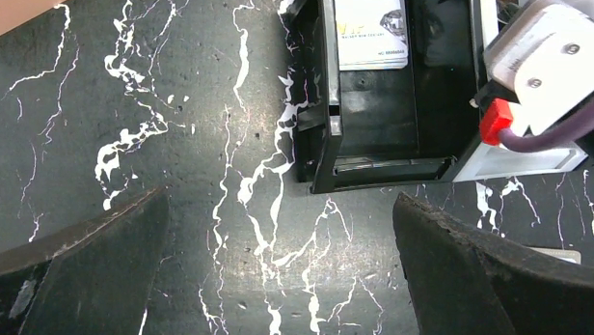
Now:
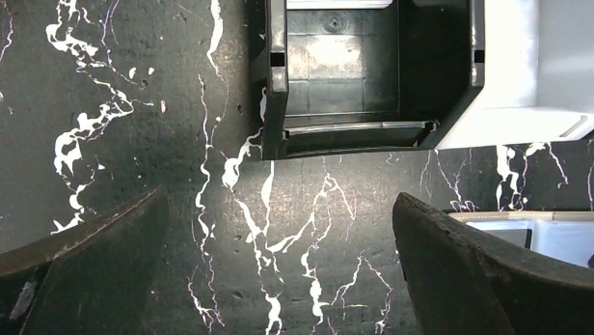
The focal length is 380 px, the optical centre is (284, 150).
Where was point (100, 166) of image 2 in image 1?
[134, 175]
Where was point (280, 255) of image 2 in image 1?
[283, 269]
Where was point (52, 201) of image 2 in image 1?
[88, 203]
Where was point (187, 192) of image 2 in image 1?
[206, 205]
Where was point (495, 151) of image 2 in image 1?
[475, 188]
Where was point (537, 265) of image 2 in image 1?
on the gripper
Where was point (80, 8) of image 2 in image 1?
[134, 44]
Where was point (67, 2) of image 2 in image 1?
[125, 39]
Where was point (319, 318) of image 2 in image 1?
[316, 333]
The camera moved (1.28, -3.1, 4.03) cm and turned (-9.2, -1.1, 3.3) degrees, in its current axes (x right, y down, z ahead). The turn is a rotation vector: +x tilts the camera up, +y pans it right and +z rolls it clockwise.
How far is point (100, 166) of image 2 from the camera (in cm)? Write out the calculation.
Same point in image 1: (134, 175)
Lens distortion: small
Corrected for the turn = (134, 175) rotated by (9.2, 1.1, -3.3) degrees = (142, 122)
Parallax in y = 122 - 166 = -44 px
Pixels from centre = 122 - 150 = -28 px
Depth = (focal length × move down - pixels from centre × move ahead) / parallax = (380 × (-3.1) - (-28) × 4.03) / (-44) = (-1178 - (-112.84)) / (-44) = -1065.16 / (-44) = 24.2 cm
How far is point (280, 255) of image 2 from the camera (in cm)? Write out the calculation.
Same point in image 1: (283, 269)
Lens distortion: small
Corrected for the turn = (283, 269) rotated by (9.2, 1.1, -3.3) degrees = (295, 204)
Parallax in y = 204 - 255 = -51 px
Pixels from centre = 204 - 150 = 54 px
Depth = (focal length × move down - pixels from centre × move ahead) / parallax = (380 × (-3.1) - 54 × 4.03) / (-51) = (-1178 - 217.62) / (-51) = -1395.62 / (-51) = 27.4 cm
